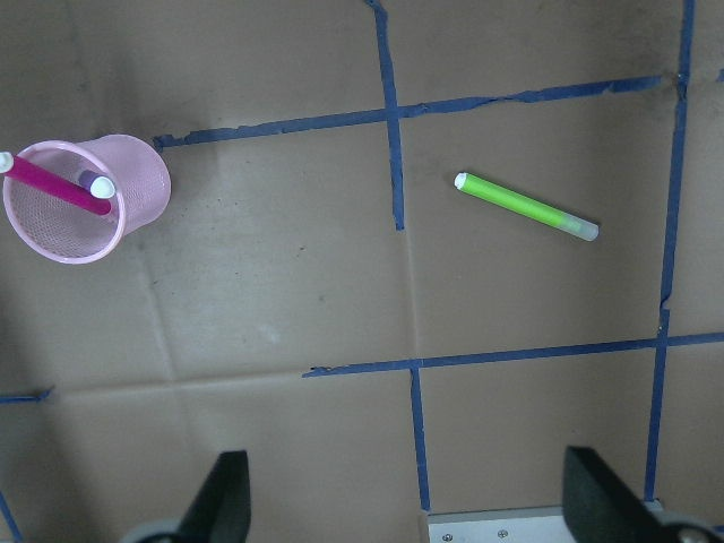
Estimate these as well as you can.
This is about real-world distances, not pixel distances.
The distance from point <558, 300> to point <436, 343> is 122 millimetres.
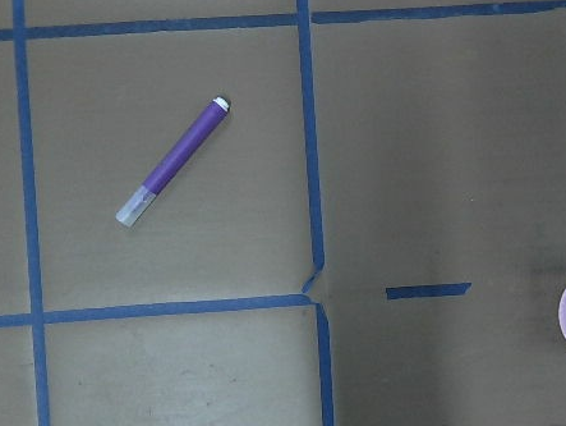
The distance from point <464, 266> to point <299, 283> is 143 millimetres.
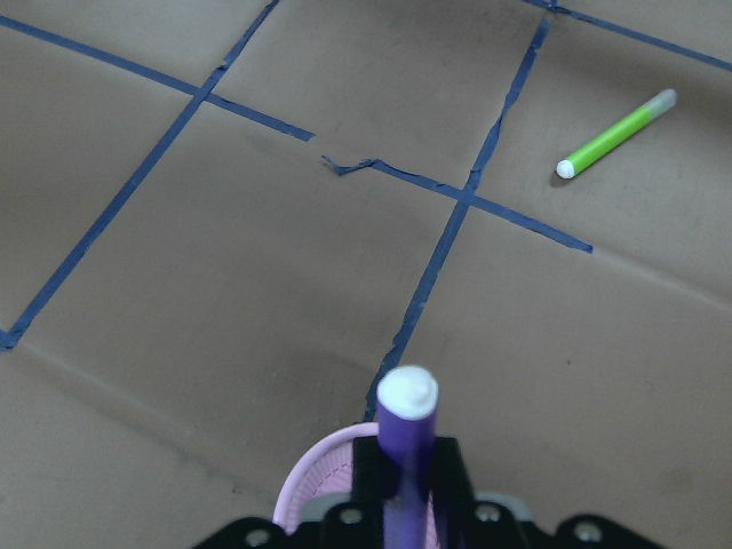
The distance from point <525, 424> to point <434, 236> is 147 millimetres.
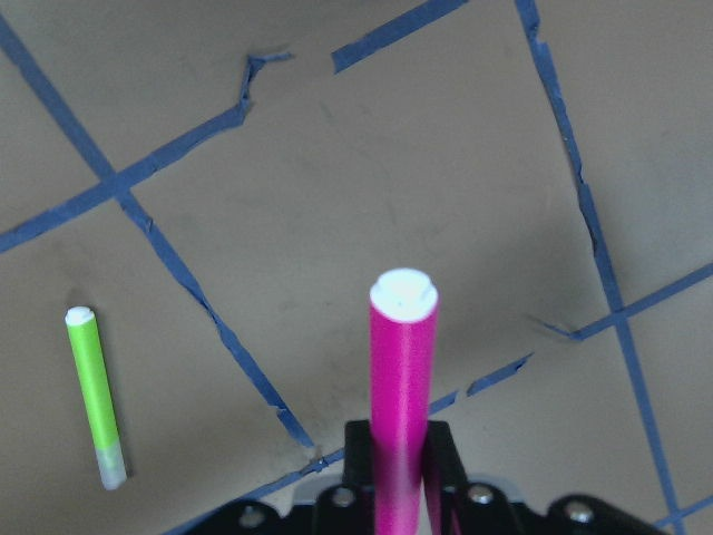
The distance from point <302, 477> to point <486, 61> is 306 millimetres.
